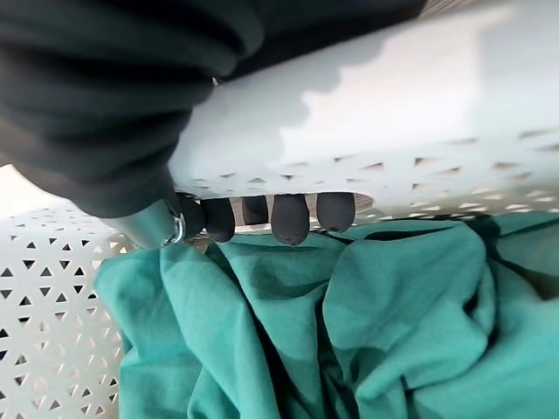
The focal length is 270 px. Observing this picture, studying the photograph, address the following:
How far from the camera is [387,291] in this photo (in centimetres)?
11.9

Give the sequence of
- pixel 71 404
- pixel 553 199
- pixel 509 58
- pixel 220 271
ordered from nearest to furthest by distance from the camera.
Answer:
pixel 509 58, pixel 553 199, pixel 220 271, pixel 71 404

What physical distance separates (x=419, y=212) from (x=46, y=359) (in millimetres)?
219

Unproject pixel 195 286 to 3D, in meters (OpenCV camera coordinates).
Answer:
(-0.035, 0.032, 0.137)

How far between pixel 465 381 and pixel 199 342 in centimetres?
11.2

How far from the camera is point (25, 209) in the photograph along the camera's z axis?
0.100m

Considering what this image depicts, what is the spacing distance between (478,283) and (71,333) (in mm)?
225

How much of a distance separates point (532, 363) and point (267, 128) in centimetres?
12.8

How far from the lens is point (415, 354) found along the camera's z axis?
0.364 ft

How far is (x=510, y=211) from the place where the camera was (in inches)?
4.62

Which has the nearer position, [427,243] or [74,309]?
[427,243]

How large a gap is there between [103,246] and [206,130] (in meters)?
0.166

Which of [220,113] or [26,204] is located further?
[26,204]

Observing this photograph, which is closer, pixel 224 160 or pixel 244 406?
pixel 224 160

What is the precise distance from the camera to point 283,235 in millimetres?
97

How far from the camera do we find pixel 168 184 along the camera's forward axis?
71 mm

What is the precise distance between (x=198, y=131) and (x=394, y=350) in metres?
0.114

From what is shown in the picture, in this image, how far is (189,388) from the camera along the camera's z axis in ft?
0.481

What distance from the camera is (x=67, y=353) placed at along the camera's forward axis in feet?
0.571

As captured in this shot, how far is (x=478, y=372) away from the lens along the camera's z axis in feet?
0.350

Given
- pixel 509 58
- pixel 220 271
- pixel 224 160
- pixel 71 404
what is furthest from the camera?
pixel 71 404

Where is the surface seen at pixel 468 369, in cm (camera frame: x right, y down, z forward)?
(8.0, 5.8, 10.8)

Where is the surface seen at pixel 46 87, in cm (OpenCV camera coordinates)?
(-3.0, -1.9, 3.8)
